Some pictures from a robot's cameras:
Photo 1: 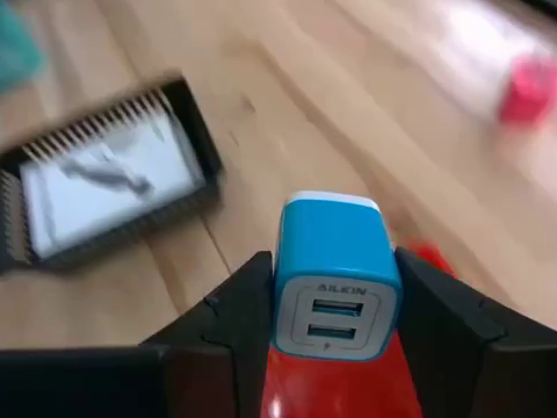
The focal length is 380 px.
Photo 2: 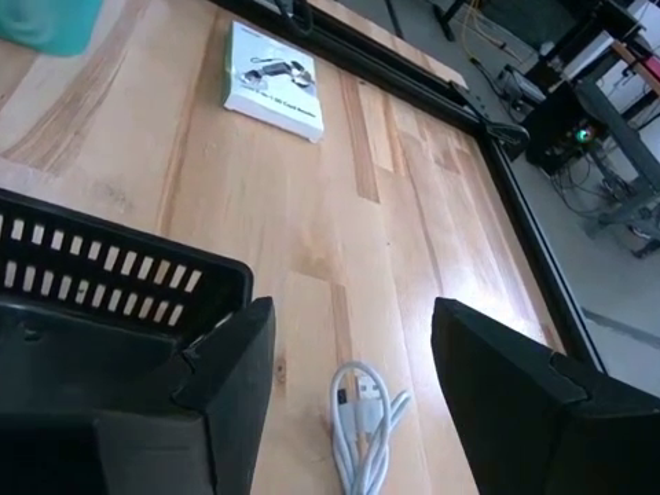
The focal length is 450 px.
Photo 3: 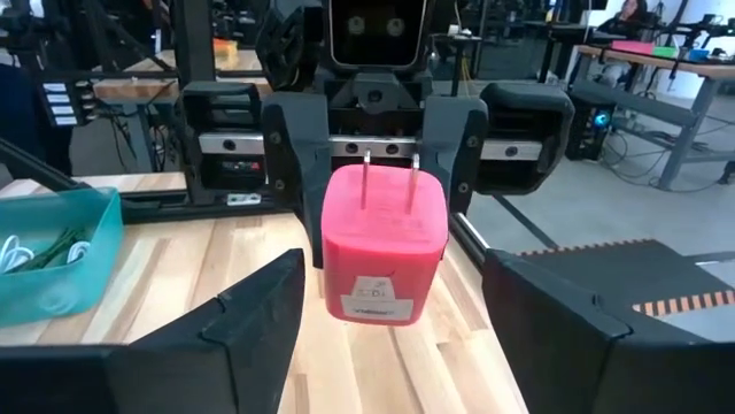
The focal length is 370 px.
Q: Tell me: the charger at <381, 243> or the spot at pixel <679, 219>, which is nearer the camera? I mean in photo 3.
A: the charger at <381, 243>
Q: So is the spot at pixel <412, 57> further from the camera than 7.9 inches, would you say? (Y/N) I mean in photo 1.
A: Y
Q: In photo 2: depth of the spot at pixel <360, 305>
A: 11.7 inches
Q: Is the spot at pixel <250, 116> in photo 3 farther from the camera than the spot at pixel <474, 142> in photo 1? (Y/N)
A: N
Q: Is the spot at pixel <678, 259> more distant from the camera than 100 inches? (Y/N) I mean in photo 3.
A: N
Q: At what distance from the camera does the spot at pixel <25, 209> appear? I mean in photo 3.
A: 19.5 inches
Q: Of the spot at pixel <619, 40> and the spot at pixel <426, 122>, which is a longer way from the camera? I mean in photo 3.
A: the spot at pixel <619, 40>
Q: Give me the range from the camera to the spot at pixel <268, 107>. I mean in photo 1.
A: 13.3 inches
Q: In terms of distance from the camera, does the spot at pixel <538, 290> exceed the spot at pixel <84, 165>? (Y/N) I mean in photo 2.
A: Y
